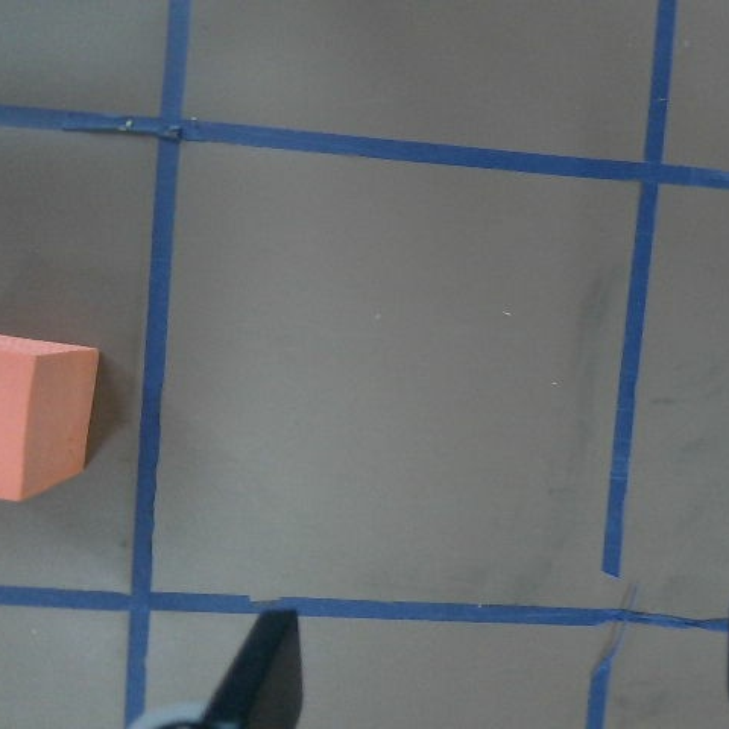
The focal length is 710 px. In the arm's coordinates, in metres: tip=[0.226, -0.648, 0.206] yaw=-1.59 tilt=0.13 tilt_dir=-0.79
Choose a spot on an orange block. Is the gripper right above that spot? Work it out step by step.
Orange block: at (31, 388)
Going straight down, the gripper lands at: (446, 473)
Error right in the image ~ -0.179 m
Error up in the image ~ 0.052 m
Image right, in the arm's axes = (cos(yaw), sin(yaw)) = (cos(-1.59), sin(-1.59)) = (-0.019, -1.000)
Image up, in the arm's axes = (-sin(yaw), cos(yaw)) = (1.000, -0.019)
Move = error right * image right + error up * image up = -0.179 * (-0.019, -1.000) + 0.052 * (1.000, -0.019) = (0.055, 0.178) m
Target = tip + move = (0.226, -0.648) + (0.055, 0.178) = (0.281, -0.470) m
Length of the move = sqrt(0.055**2 + 0.178**2) = 0.186 m
Lined up (within 0.02 m)? 0.186 >= 0.02, so no
